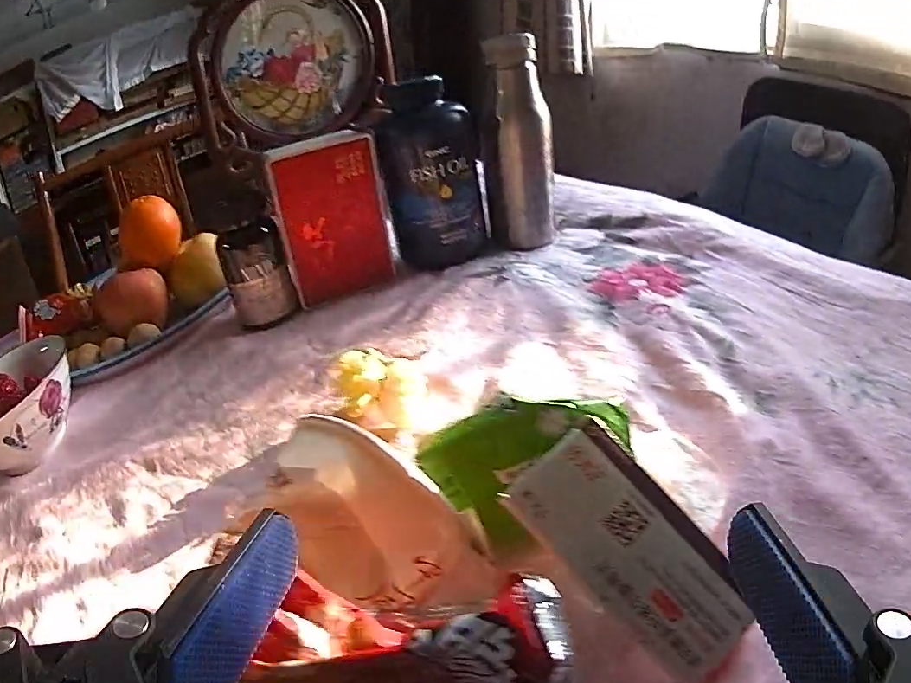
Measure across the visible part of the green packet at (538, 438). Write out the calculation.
Physical span ≈ 6.6 cm
Opposite edges: (457, 510), (584, 399)
Span in the image = sqrt((584 - 457)^2 + (510 - 399)^2) = 169 px
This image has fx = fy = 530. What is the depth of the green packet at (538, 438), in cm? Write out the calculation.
Depth = focal length * physical span / span in the image = 530 * 6.6 / 169 = 20.7 cm
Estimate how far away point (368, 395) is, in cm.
29.3
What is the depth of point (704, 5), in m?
1.044
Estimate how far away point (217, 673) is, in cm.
6.8
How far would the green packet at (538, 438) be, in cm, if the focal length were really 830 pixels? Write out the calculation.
Depth = focal length * physical span / span in the image = 830 * 6.6 / 169 = 32.4 cm
